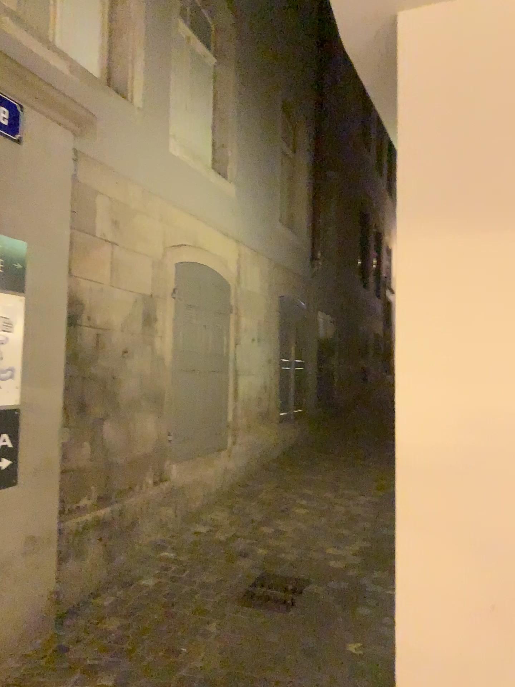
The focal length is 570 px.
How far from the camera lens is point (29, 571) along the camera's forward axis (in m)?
3.08

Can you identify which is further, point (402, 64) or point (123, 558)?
point (123, 558)

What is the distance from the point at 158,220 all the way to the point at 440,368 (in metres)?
2.89

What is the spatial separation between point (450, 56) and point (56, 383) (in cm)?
256

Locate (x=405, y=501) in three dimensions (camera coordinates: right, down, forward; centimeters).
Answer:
(58, 65, 225)

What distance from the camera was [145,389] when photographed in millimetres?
4309

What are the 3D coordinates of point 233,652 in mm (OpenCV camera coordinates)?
(-121, 1662, 3016)

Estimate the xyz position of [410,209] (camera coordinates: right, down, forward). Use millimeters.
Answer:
(633, -520, 2355)

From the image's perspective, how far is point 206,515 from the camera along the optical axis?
4.97m

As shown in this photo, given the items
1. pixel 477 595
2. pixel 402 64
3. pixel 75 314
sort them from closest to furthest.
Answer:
pixel 477 595, pixel 402 64, pixel 75 314

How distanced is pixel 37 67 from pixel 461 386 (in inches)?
104

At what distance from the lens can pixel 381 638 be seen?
121 inches

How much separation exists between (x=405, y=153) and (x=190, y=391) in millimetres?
3079

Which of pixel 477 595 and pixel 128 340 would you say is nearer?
pixel 477 595

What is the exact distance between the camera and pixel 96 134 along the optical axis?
3.75 meters

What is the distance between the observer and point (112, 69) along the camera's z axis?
13.6ft

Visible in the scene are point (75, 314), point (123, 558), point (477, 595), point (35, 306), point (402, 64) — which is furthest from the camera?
point (123, 558)

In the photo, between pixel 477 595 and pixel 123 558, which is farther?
pixel 123 558

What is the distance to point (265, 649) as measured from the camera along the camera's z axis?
3029 mm

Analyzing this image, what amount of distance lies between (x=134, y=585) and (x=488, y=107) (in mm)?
3380

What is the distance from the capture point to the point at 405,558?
2240mm

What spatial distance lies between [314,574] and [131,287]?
2372 millimetres

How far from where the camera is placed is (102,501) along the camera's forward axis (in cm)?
380
